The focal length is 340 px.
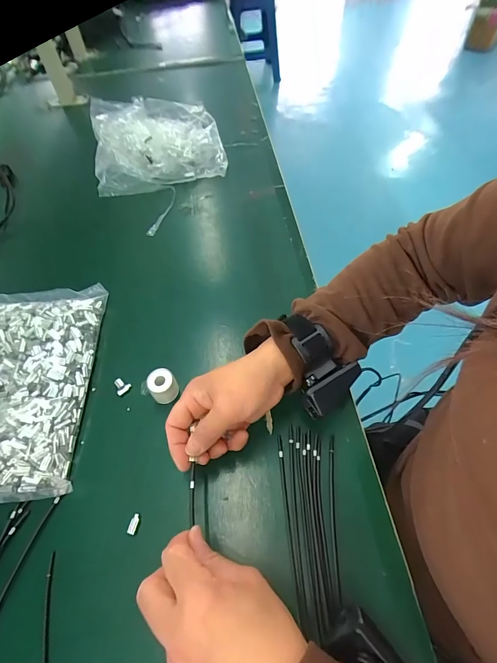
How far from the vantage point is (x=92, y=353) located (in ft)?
1.38

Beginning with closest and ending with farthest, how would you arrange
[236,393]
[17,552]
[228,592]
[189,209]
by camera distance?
[228,592] < [236,393] < [17,552] < [189,209]

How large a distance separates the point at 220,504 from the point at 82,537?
13.3 cm

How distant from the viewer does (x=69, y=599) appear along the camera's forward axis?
294 mm

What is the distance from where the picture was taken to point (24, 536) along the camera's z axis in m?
0.32

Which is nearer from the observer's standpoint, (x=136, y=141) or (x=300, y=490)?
(x=300, y=490)

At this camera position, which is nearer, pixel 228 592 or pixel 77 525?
pixel 228 592

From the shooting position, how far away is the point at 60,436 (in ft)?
1.17

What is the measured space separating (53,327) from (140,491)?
219 mm

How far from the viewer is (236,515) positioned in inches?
12.82

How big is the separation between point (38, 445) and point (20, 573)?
0.11 m

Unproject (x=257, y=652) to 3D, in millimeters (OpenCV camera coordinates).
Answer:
(5, 181, 192)

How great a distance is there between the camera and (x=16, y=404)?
14.53 inches

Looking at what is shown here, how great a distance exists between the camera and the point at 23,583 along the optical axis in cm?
30.3

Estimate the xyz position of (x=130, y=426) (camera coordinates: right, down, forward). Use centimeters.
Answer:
(-13.2, 10.6, 38.0)

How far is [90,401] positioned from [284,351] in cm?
24.2

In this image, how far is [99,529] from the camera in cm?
32.6

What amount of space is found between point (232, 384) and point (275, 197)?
404 mm

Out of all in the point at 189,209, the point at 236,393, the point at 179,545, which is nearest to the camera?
the point at 179,545

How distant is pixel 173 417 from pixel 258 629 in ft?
0.54

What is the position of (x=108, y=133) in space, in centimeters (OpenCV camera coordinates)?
(-25.9, -36.8, 63.2)

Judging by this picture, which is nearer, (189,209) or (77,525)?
(77,525)

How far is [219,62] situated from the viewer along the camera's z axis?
888mm
